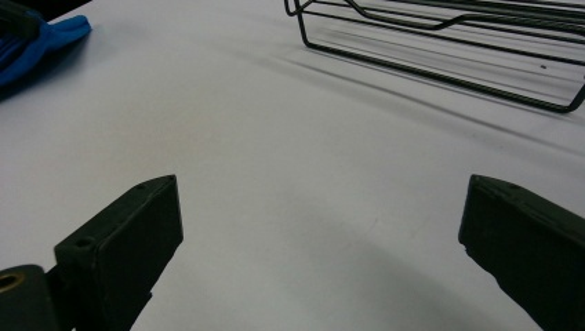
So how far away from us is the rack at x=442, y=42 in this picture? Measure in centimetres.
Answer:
~23.7cm.
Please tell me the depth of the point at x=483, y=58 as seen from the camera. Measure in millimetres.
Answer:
~215mm.
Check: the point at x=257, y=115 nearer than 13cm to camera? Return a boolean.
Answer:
False
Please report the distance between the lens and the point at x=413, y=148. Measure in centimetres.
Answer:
~17.9cm.
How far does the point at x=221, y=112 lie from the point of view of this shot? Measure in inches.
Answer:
~9.4in.
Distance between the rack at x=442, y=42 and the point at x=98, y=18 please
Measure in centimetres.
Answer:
~47.3cm.
